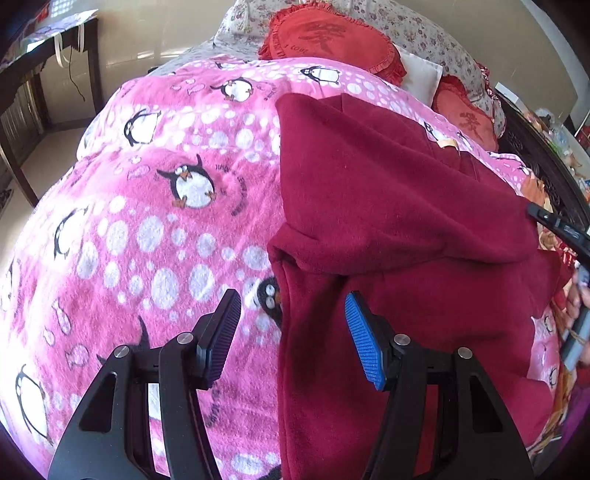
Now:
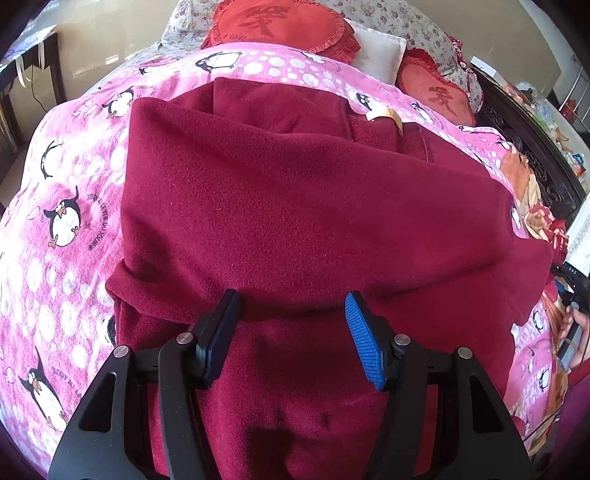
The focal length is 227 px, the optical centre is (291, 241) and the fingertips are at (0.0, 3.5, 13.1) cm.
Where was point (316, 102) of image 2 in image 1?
[412, 128]
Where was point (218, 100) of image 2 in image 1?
[347, 112]
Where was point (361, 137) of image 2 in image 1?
[439, 158]
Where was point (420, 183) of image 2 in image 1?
[475, 196]
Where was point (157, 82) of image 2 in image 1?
[266, 79]
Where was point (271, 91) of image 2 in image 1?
[385, 114]
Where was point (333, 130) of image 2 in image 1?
[424, 150]
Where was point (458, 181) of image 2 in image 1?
[497, 197]
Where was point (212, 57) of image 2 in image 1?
[314, 69]
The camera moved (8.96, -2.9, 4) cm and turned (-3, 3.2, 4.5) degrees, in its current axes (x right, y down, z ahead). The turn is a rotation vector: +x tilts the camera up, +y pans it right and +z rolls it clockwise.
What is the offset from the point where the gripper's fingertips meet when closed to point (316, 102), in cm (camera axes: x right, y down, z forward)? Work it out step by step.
In image 1: (412, 128)
Lens distortion: too large to triangulate
Estimated depth ≈ 16.4 cm
Right of the camera ≈ 2.1 cm
Down from the camera ≈ -11.6 cm
From the fingertips = (right, down, depth) − fingertips = (2.1, -11.6, 16.4) − (0.0, 3.5, 13.1) = (2.1, -15.1, 3.3) cm
Between the fingers? no
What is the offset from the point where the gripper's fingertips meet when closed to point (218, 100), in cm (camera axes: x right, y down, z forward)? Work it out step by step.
In image 1: (347, 112)
Lens distortion: too large to triangulate
Estimated depth ≈ 14.3 cm
Right of the camera ≈ -5.6 cm
Down from the camera ≈ -10.7 cm
From the fingertips = (right, down, depth) − fingertips = (-5.6, -10.7, 14.3) − (0.0, 3.5, 13.1) = (-5.6, -14.2, 1.2) cm
Between the fingers? no
